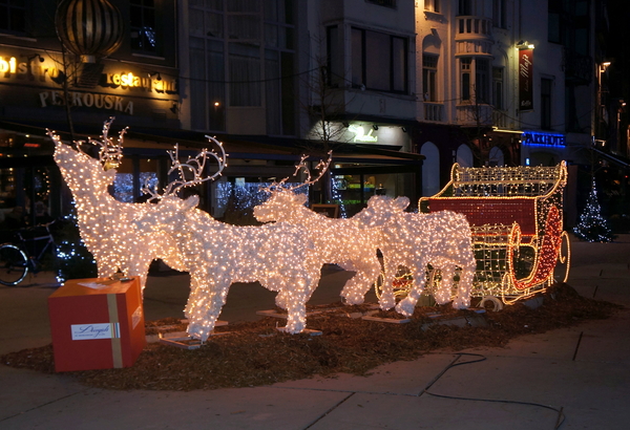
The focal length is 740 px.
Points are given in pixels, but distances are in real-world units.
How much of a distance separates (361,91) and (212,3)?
5.59 metres

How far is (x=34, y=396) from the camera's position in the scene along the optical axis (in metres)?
5.97

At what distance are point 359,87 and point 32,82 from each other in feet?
34.9

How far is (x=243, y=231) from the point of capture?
7125 millimetres

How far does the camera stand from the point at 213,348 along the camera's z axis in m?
6.75

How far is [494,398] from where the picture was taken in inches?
228

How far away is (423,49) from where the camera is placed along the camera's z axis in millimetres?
27266

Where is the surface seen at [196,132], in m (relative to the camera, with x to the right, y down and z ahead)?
(-3.13, -2.19, 19.61)

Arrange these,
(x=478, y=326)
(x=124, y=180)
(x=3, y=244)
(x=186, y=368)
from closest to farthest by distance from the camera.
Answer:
(x=186, y=368)
(x=478, y=326)
(x=3, y=244)
(x=124, y=180)

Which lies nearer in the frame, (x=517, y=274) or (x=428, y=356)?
(x=428, y=356)

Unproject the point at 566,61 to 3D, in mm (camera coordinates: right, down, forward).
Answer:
(11521, -7047, 33875)

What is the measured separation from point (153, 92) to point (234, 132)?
10.1 ft

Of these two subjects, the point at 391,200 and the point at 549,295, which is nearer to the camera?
the point at 391,200

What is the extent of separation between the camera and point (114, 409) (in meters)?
5.59

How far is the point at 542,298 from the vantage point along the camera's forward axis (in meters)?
9.69

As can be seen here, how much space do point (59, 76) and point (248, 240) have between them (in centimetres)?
1146

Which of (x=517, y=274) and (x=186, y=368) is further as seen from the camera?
(x=517, y=274)

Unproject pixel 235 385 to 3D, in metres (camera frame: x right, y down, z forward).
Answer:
(-0.66, 1.42, 6.17)

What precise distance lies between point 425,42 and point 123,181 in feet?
46.3

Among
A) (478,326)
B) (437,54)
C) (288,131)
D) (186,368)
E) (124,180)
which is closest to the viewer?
(186,368)

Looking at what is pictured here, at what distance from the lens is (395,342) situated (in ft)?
24.4

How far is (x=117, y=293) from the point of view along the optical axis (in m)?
6.42

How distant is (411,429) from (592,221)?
18.6 meters
